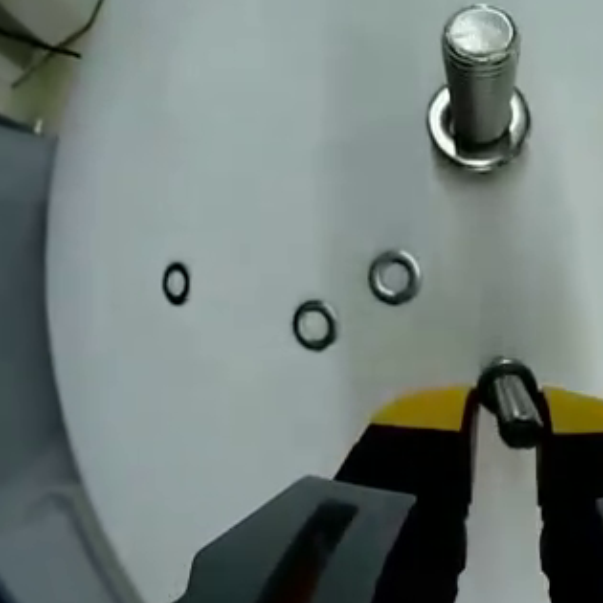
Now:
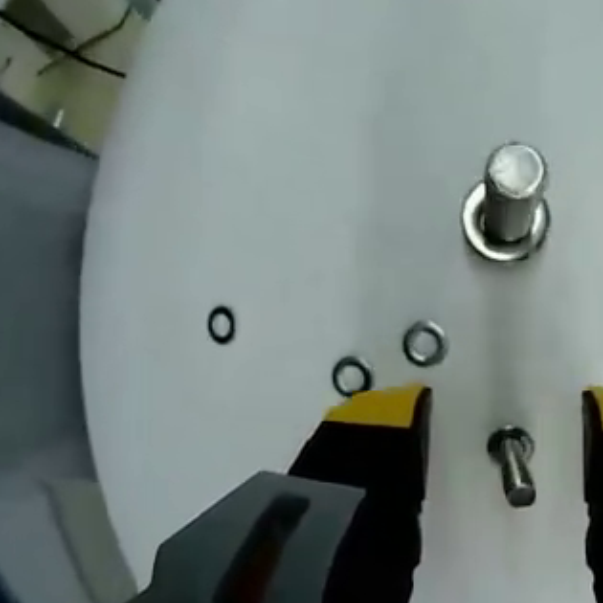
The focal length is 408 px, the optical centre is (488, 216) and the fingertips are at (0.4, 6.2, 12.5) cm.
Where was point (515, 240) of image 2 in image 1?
[491, 141]
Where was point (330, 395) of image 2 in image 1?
[292, 347]
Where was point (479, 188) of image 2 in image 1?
[444, 92]
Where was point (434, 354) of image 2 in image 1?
[406, 288]
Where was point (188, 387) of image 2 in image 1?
[149, 359]
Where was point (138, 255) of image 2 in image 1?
[98, 225]
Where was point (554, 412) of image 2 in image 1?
[546, 344]
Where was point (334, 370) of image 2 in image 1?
[294, 317]
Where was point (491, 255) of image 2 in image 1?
[464, 162]
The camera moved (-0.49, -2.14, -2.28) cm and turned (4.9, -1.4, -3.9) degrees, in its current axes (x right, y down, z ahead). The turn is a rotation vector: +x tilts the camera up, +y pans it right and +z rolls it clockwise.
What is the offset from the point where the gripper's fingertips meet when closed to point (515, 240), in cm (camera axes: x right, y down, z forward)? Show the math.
In image 1: (491, 141)
Lens distortion: small
Without the rotation = (491, 141) rotated by (-4.9, 1.4, 3.9) degrees = (505, 177)
Shift in y = 177 − 240 = -63 px
Pixels from centre = 177 − 216 = -39 px
Depth = (focal length × move down − pixels from centre × move ahead) ÷ shift = (408 × (-2.14) − (-39) × (-2.28)) ÷ (-63) = (-873.12 − 88.92) ÷ (-63) = -962.04 ÷ (-63) = 15.3 cm
Right of the camera = (x − centre x) × depth ÷ focal length = (515 − 488) × 15.3 ÷ 408 = 1.0 cm
Down from the camera = (y − centre y) × depth ÷ focal length = (240 − 216) × 15.3 ÷ 408 = 0.9 cm
From the fingertips = (right, down, depth) − fingertips = (1.0, 0.9, 15.3) − (0.4, 6.2, 12.5) = (0.6, -5.3, 2.8) cm
Between the fingers? no
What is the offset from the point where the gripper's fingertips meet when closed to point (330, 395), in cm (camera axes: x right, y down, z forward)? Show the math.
In image 1: (292, 347)
Lens distortion: large, but it has little effect on this depth
Without the rotation = (292, 347) rotated by (-4.9, 1.4, 3.9) degrees = (289, 371)
Shift in x = 289 − 330 = -41 px
Pixels from centre = 289 − 488 = -199 px
Depth = (focal length × move right − pixels from centre × move ahead) ÷ shift = (408 × (-0.49) − (-199) × (-2.28)) ÷ (-41) = (-199.92 − 453.72) ÷ (-41) = -653.64 ÷ (-41) = 15.9 cm
Right of the camera ≈ -7.1 cm
Down from the camera ≈ 8.0 cm
From the fingertips = (right, down, depth) − fingertips = (-7.1, 8.0, 15.9) − (0.4, 6.2, 12.5) = (-7.5, 1.8, 3.4) cm
Between the fingers? no
